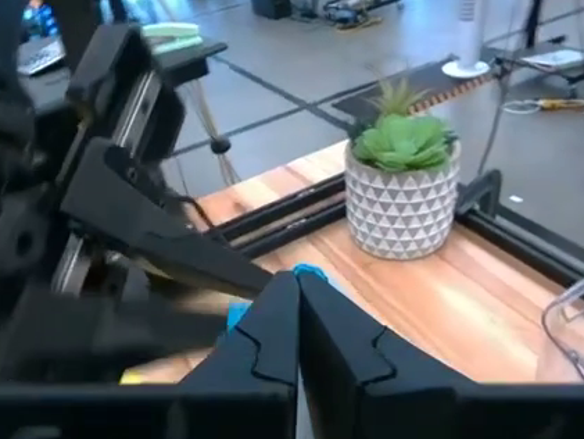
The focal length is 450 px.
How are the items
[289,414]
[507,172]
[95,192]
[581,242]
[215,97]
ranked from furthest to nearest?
[215,97] > [507,172] > [581,242] > [95,192] > [289,414]

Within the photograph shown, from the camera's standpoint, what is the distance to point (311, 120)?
2.851 meters

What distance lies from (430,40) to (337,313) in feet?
13.584

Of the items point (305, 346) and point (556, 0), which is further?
point (556, 0)

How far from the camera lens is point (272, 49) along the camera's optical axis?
13.421 feet

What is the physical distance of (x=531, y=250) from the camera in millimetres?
542

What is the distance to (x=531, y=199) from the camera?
79.69 inches

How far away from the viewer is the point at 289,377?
61 mm

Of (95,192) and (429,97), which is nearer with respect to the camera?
(95,192)

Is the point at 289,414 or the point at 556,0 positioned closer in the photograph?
the point at 289,414

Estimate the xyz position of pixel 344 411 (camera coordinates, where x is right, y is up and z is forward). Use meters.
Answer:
(0.008, -0.029, 0.070)

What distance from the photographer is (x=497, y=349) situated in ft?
1.508

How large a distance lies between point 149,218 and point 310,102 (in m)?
3.025

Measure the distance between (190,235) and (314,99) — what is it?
306.6 cm

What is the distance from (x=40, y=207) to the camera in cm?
14.0

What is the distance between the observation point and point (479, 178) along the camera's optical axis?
24.61 inches

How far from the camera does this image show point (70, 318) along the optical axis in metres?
0.127

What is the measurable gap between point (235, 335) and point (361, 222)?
501 mm

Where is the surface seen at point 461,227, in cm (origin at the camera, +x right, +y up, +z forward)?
(22.1, -1.0, 60.9)

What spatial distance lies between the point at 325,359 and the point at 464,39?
3.509 meters

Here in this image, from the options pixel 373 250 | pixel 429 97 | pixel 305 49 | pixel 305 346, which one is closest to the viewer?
pixel 305 346

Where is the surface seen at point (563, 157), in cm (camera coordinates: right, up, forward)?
(130.4, 29.9, 225.3)

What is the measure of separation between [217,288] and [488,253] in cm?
49.7
